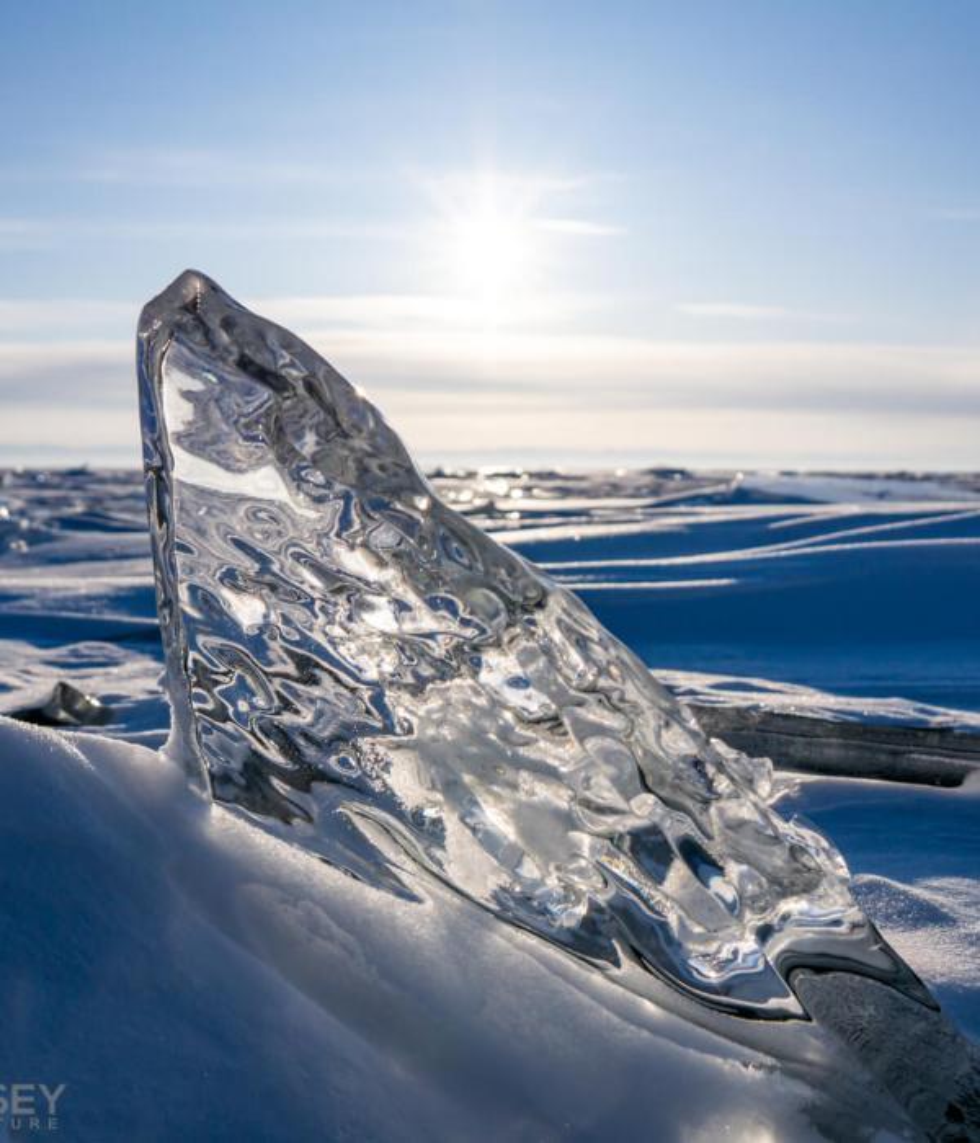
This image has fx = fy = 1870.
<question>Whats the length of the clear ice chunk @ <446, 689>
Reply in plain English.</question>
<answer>My estimate is 0.68m.</answer>
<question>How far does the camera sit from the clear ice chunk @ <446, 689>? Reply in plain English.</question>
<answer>Roughly 1.28m.</answer>
